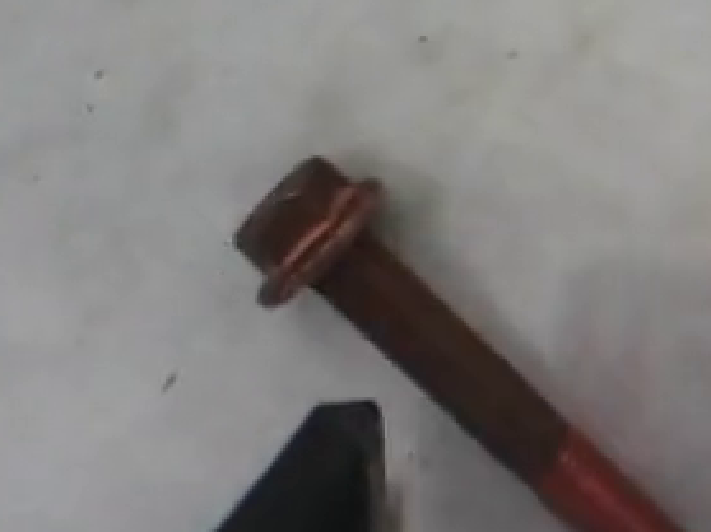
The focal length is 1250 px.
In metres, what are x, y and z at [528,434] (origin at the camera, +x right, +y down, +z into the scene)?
(0.020, 0.019, 0.146)

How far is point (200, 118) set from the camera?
0.493 feet

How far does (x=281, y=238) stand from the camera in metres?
0.139

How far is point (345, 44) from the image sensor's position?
5.66 inches

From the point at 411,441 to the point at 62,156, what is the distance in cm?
5.4

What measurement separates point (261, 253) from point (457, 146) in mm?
25

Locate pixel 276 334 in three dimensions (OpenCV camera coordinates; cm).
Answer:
(-0.9, 0.8, 15.8)

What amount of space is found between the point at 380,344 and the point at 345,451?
0.048 metres

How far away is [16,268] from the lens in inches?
6.34

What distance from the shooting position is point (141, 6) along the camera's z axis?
147 mm

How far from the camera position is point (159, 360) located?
162 millimetres

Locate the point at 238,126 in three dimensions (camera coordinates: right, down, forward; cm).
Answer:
(-1.4, -1.6, 15.0)

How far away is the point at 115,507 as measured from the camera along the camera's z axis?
0.558 ft

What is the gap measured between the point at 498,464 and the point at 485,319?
0.063 ft

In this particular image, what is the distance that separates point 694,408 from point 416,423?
0.034 metres

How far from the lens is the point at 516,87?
0.465ft

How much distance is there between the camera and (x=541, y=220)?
147mm

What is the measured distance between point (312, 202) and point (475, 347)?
2.6cm
